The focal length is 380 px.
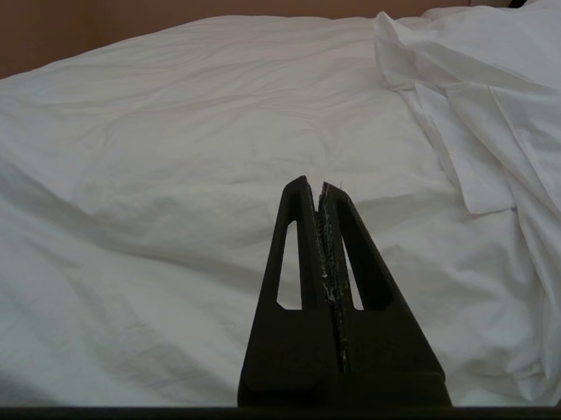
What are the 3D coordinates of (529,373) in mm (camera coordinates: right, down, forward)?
(235, 154, 344)

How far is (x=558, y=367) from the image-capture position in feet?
1.074

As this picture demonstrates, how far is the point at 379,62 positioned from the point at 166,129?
1.092ft

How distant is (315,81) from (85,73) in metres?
0.433

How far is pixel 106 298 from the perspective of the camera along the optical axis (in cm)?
40.3

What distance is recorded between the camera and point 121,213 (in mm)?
403

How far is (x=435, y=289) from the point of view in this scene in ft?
1.171

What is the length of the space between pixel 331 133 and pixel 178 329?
275 millimetres

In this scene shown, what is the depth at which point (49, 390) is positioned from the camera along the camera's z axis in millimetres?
386

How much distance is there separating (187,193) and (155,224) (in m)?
0.046

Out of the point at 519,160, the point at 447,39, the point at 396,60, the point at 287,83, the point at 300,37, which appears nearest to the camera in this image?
the point at 519,160

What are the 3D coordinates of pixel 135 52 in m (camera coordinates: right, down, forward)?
(-0.332, -0.361, 0.868)

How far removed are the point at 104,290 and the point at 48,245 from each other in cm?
8.1

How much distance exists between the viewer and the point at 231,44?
907mm

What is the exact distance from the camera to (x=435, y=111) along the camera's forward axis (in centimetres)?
43.7

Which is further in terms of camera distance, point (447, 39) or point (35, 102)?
point (35, 102)

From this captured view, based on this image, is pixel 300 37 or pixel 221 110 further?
pixel 300 37

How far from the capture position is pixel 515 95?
370 mm

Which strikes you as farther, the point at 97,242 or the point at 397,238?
the point at 97,242

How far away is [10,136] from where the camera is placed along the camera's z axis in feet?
1.515

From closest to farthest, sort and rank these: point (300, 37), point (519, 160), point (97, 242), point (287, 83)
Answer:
point (519, 160) → point (97, 242) → point (287, 83) → point (300, 37)

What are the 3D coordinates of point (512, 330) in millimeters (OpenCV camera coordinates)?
(220, 114, 347)

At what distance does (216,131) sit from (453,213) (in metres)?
0.280
